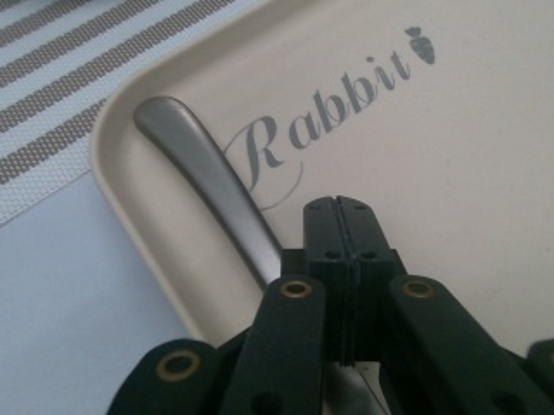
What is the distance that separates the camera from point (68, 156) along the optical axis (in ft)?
0.451

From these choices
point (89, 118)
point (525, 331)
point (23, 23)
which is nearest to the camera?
point (525, 331)

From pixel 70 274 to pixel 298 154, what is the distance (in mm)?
81

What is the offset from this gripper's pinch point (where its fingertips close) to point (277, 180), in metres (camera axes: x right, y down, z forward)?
(-0.016, -0.015, 0.011)

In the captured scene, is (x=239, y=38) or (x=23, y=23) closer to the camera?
(x=239, y=38)

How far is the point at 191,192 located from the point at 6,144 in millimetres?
77

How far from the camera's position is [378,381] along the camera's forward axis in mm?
82

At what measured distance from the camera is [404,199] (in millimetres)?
115

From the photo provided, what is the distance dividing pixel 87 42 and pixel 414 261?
15.7 centimetres

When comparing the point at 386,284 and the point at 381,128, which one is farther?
the point at 381,128

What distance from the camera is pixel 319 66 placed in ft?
0.460

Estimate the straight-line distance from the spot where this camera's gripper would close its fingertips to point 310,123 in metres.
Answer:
0.040

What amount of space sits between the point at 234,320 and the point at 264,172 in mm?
48

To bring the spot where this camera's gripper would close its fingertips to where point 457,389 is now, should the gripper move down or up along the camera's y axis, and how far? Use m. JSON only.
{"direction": "down", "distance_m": 0.016}

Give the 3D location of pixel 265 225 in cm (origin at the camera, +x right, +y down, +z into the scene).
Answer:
(-0.3, 0.5, 11.4)

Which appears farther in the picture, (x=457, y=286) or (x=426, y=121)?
(x=426, y=121)

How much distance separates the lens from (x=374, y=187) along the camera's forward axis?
0.386 ft

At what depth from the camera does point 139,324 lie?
11.0cm

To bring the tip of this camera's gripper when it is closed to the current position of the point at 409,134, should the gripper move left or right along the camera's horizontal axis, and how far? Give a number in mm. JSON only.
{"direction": "right", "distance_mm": 29}

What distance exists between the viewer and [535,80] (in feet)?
0.422

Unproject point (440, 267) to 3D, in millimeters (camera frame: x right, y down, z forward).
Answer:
(47, 17, 105)

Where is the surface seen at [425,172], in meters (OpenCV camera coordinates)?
(0.048, -0.011, 0.118)

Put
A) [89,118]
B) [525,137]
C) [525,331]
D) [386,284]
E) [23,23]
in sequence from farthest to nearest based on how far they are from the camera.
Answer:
1. [23,23]
2. [89,118]
3. [525,137]
4. [525,331]
5. [386,284]

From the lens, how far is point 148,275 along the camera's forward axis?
0.116 m

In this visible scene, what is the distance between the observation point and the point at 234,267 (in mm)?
111

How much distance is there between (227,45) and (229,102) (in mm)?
25

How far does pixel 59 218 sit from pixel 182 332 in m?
0.059
